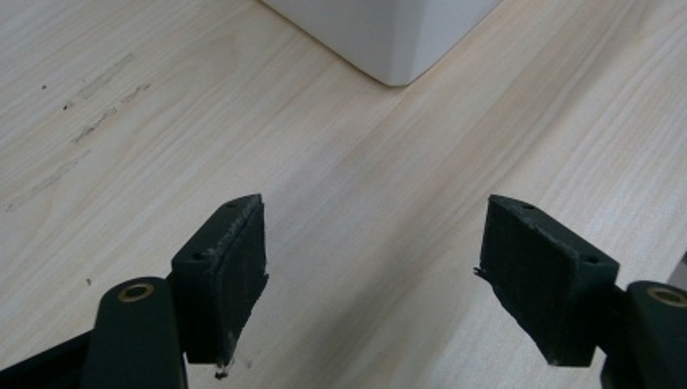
**Question:** distance camera point (553, 145)
(in inches)
**Answer:** 6.9 inches

**Question:** Need to know if point (448, 279) is further from the camera than point (482, 106).
**Answer:** no

**Question:** Depth difference? point (551, 52) vs. point (676, 258). (in inches)
**Answer:** 1.7 inches

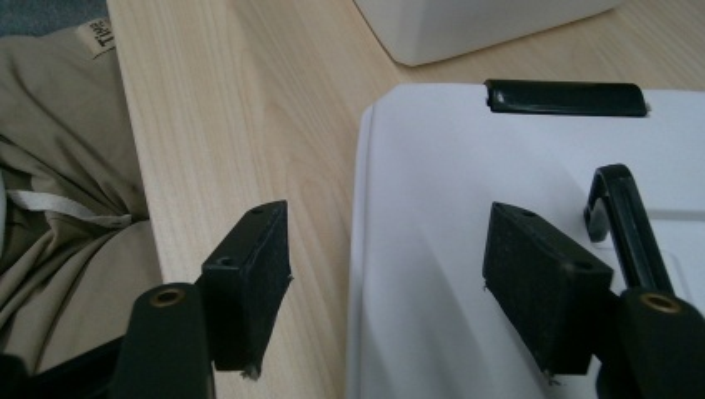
**Question:** distance camera point (483, 323)
(in inches)
**Answer:** 4.7 inches

**Question:** Need to know if point (599, 64) is further from the camera than point (469, 215).
**Answer:** yes

**Question:** Depth difference? point (92, 162) vs. point (551, 210). (in inches)
**Answer:** 6.6 inches

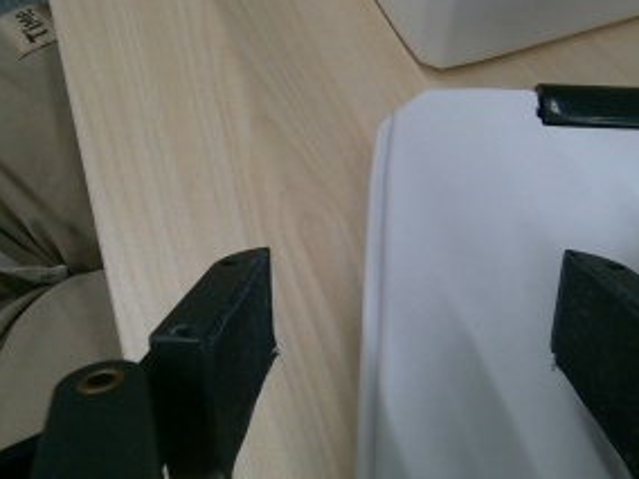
**Question:** distance camera point (334, 104)
(in inches)
**Answer:** 8.0 inches

**Question:** Need to know if point (19, 381) is further from the camera than point (262, 320).
**Answer:** yes

**Question:** Depth difference? point (586, 219) vs. point (230, 268). (in inches)
**Answer:** 1.8 inches

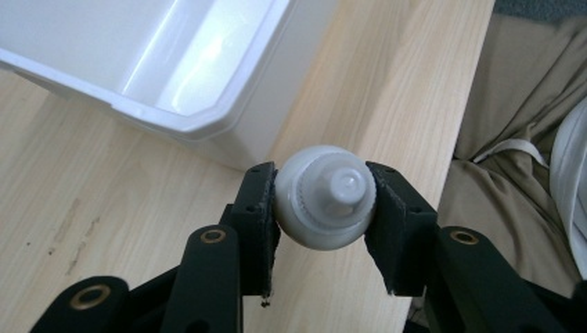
**Question:** distance camera point (162, 311)
(in inches)
**Answer:** 2.4 inches

**Question:** Need to know if point (157, 214) is further from the camera than point (402, 271).
**Answer:** yes

**Question:** Depth difference? point (190, 151) vs. point (389, 189). (in inches)
**Answer:** 7.2 inches

